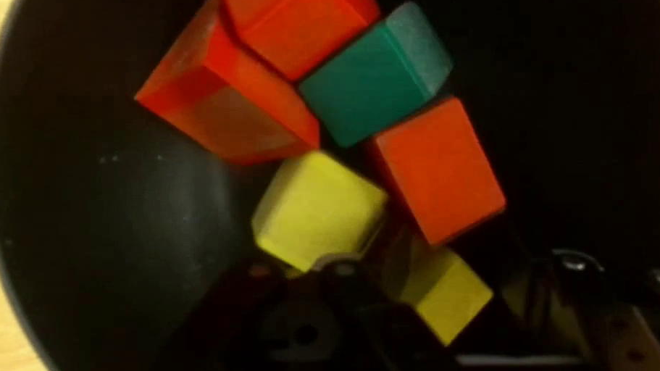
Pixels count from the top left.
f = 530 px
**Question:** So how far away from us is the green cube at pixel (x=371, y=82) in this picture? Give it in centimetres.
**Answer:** 13.7 centimetres.

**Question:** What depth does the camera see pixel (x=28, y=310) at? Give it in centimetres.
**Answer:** 11.1 centimetres.

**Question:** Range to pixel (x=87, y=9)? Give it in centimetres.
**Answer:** 12.0 centimetres.

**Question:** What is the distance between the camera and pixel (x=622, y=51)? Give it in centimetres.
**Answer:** 13.5 centimetres.

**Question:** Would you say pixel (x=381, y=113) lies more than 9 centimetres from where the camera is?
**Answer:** Yes.

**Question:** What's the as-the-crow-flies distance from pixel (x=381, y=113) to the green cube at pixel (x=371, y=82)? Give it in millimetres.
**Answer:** 9 millimetres.

